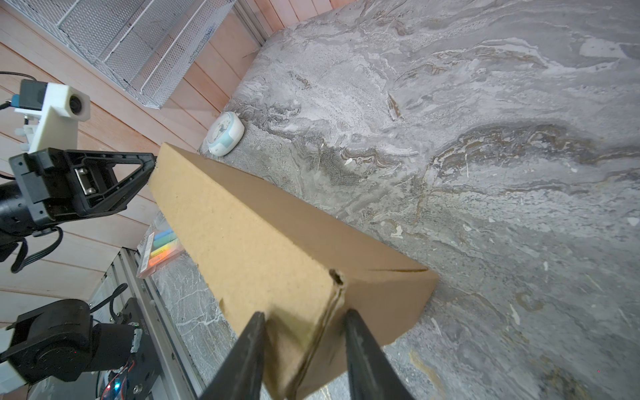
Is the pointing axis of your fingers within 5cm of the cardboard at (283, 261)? yep
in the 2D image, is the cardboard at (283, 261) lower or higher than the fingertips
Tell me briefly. The cardboard at (283, 261) is higher in the 2D image.
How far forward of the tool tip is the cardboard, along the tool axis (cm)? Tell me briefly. About 1.7cm along the axis.
